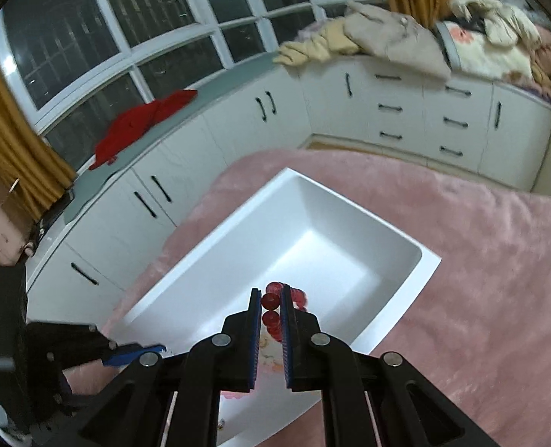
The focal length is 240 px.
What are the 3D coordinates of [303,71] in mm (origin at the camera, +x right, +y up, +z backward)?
(162, 871, -1132)

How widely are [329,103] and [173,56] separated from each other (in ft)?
3.45

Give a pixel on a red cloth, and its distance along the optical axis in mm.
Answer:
[145, 122], 833 mm

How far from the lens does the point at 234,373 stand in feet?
0.21

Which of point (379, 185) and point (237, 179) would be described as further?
point (237, 179)

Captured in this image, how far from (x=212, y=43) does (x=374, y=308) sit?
1870 millimetres

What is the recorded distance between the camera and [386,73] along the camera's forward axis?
2.872ft

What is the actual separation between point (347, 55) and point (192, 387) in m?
1.30

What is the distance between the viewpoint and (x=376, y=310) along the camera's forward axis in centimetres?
22.7

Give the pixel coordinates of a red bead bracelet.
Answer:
[270,309]

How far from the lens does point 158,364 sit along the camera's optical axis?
2.42 inches

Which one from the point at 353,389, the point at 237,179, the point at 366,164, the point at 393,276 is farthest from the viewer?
the point at 237,179

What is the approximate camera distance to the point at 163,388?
0.199 feet

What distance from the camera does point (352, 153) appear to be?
14.43 inches

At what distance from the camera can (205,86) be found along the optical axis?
1182 millimetres

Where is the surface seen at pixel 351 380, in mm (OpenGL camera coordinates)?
(23, -47, -56)

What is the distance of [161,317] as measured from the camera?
0.744ft

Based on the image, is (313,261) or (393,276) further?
(313,261)

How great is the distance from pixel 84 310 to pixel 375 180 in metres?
1.01
